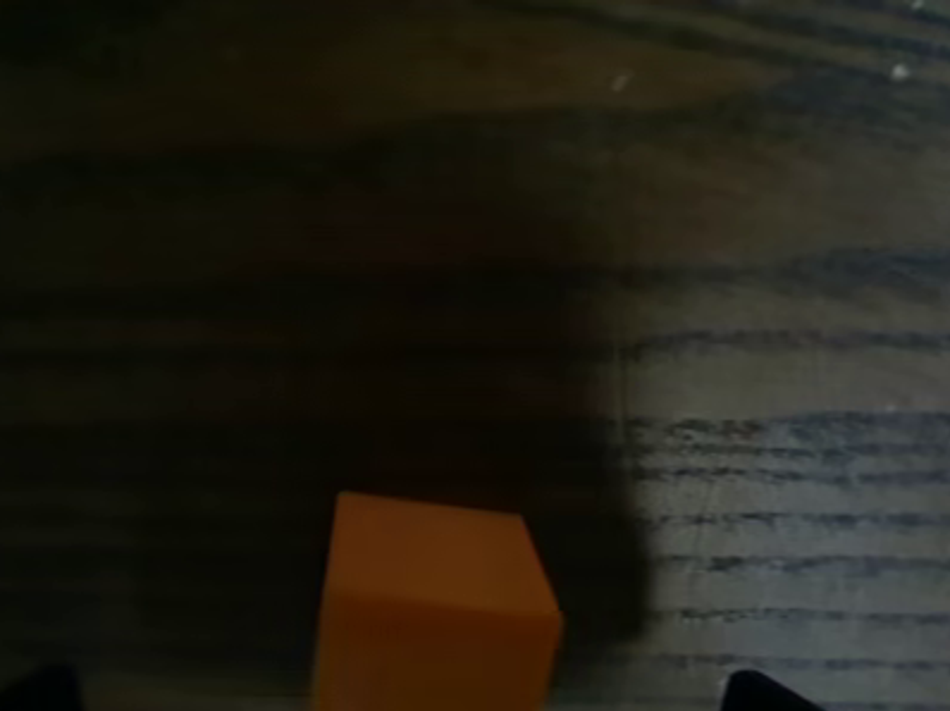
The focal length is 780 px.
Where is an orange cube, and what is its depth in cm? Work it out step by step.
Position in the image: (440, 611)
Edges: (320, 635), (550, 666)
Size in the image = √((550 - 320)² + (666 - 635)²) = 232 px
Actual size ≈ 2.5 cm
Depth = focal length · actual size / size in the image = 780 · 2.5 / 232 = 8.4 cm
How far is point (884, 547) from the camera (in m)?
0.109
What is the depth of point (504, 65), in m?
0.090
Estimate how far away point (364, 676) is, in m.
0.084
